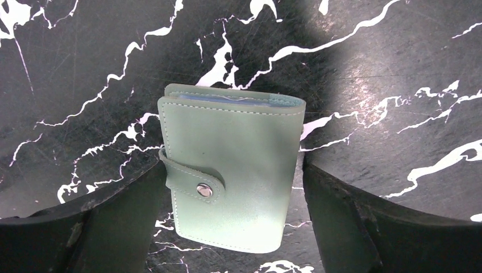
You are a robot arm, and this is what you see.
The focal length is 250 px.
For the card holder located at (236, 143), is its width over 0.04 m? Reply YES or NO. YES
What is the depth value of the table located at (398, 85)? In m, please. 0.120
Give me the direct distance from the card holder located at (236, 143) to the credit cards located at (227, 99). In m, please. 0.022
